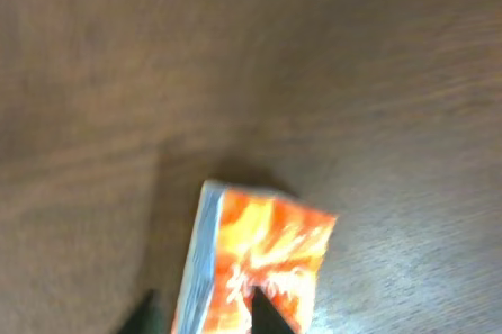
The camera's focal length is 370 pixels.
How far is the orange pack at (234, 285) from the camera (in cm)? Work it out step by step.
Actual size ≈ 5.3 cm
Endpoints: (184, 275), (313, 303)
Size in the image = √((313 − 184)² + (303 − 275)²) = 132 px
Depth = focal length × actual size ÷ size in the image = 370 × 5.3 ÷ 132 = 14.9 cm
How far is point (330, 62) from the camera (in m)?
0.169
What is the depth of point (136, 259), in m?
0.155
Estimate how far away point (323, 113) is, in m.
0.171
